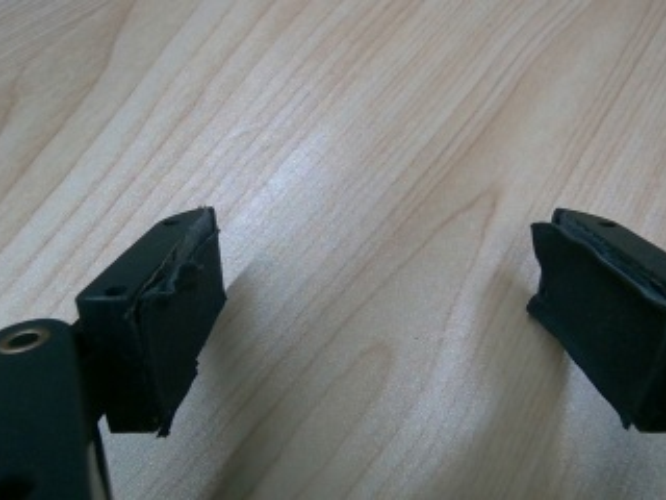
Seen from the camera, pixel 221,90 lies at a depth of 5.2 inches.
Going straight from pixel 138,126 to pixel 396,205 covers 2.9 inches.
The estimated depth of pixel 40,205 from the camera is 4.6 inches.
